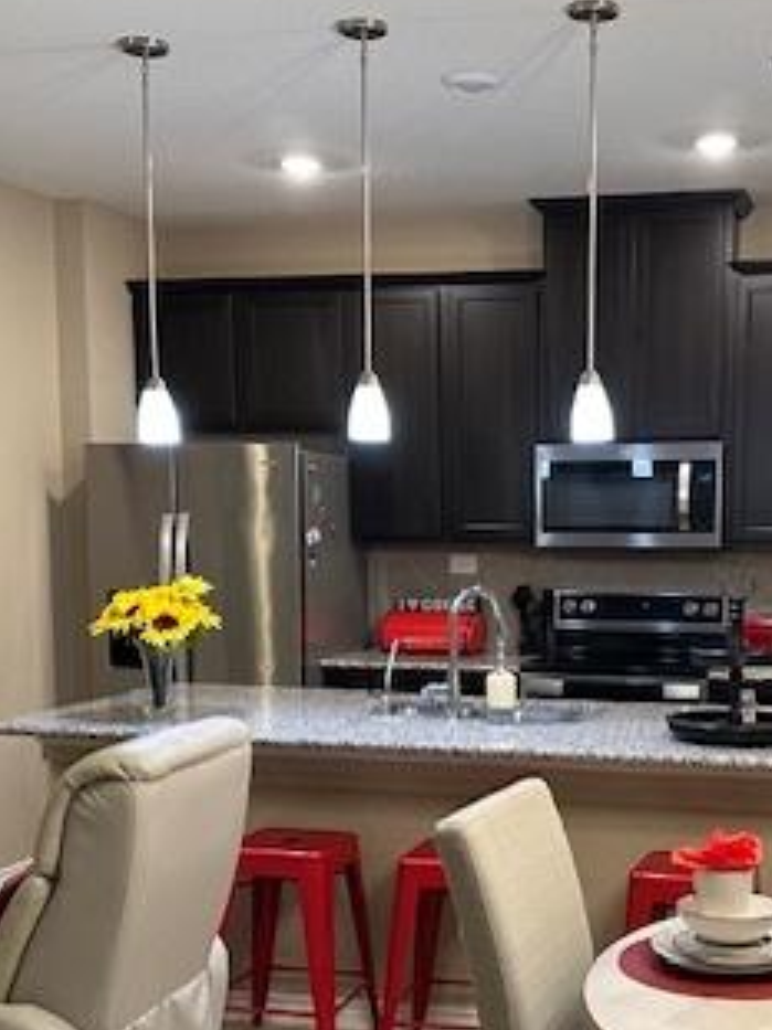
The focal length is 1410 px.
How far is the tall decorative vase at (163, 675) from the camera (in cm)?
402.7
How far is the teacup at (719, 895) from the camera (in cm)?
217.2
